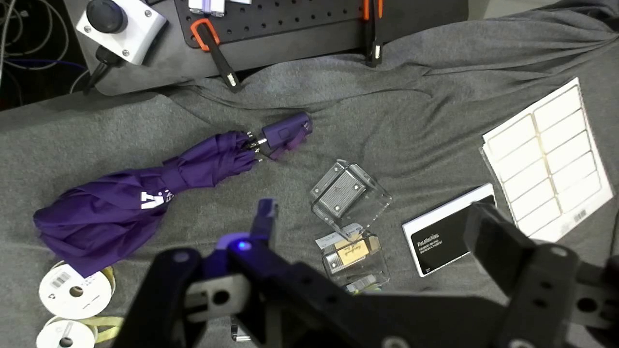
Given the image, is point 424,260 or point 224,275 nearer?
point 224,275

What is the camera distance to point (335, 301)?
8.4 cm

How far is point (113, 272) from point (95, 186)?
0.166 m

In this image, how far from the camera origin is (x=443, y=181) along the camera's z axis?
2.230 ft

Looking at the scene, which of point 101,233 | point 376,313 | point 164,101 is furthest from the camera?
point 164,101

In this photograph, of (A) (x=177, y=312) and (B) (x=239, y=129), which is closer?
(A) (x=177, y=312)

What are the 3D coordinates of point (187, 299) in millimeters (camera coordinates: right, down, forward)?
(-33, 33, 96)

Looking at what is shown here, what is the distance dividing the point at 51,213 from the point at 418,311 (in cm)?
54.4

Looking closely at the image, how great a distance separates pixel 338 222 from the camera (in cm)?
65.1

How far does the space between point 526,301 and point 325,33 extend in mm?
534

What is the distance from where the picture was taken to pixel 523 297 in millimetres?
86

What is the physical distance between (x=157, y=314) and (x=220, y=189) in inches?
20.42

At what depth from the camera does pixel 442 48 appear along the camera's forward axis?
1.944 ft

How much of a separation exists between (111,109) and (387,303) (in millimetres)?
546

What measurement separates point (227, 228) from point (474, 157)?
1.569ft

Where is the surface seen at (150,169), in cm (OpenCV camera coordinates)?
(-23.5, -0.9, 52.4)

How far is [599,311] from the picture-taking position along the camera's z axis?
113 mm

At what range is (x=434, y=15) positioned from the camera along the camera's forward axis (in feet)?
1.921

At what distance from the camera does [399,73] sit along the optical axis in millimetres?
593

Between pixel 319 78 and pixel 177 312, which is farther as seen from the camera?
pixel 319 78

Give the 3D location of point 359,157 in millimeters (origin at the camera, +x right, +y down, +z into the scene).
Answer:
(88, -33, 628)

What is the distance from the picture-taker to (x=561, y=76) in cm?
67.3

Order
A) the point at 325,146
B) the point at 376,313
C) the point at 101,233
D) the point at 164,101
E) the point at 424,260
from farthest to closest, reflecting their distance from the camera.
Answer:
the point at 424,260, the point at 325,146, the point at 164,101, the point at 101,233, the point at 376,313
